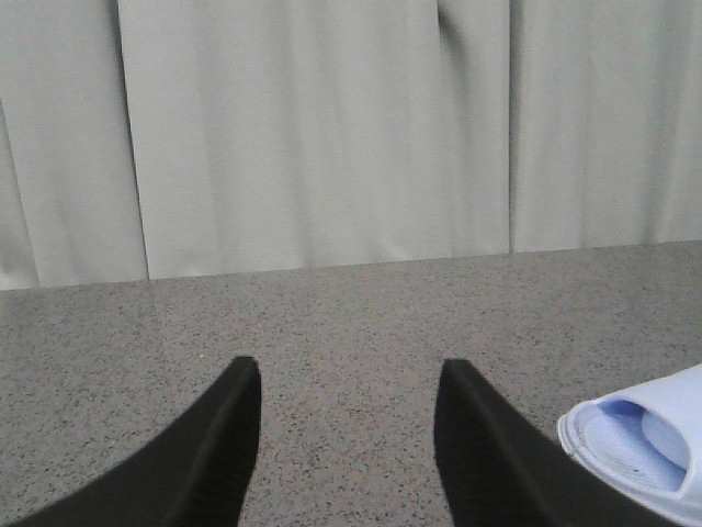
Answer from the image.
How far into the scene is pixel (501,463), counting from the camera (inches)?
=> 3.1
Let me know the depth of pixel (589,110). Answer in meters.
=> 0.653
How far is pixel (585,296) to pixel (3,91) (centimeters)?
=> 61.8
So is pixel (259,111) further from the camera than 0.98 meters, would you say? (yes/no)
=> no
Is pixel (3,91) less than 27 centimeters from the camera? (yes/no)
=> no
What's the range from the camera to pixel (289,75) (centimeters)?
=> 58.8
